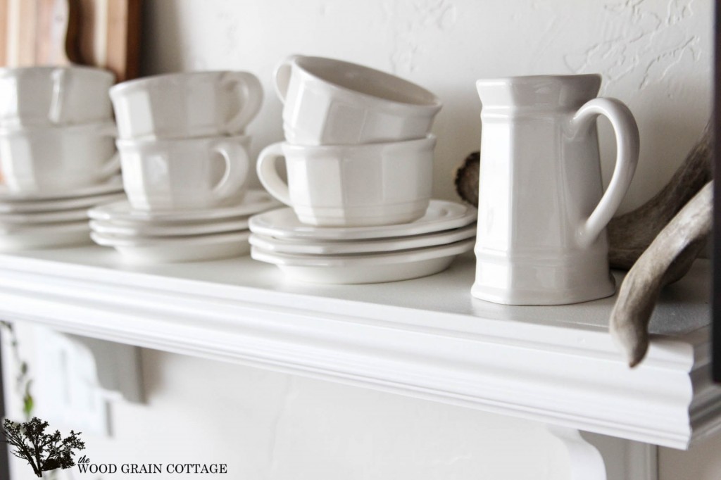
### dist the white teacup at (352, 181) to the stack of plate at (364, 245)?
approximately 1.9 in

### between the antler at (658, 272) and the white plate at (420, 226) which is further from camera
the white plate

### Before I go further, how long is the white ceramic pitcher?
approximately 5.9 in

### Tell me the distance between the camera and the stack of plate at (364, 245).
approximately 33.9 in

